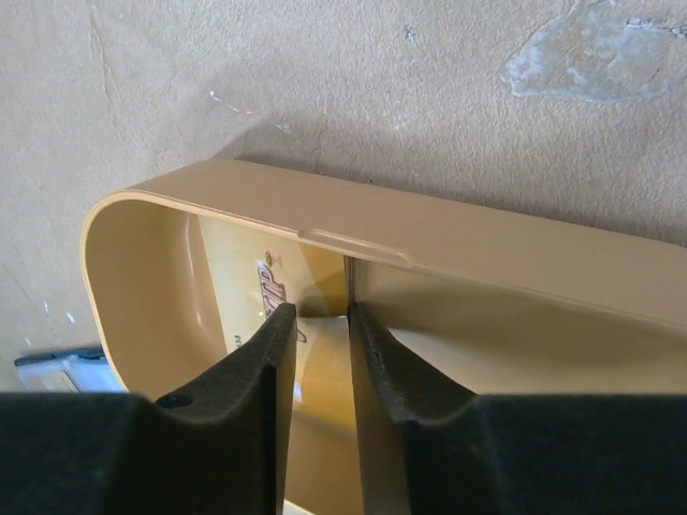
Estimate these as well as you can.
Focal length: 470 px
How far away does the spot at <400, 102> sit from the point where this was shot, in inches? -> 4.8
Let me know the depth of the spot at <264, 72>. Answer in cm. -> 13.6
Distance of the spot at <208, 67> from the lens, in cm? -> 14.4
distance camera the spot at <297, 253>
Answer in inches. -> 5.6
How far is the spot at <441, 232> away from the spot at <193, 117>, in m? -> 0.098
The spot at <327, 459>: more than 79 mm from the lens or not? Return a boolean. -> True
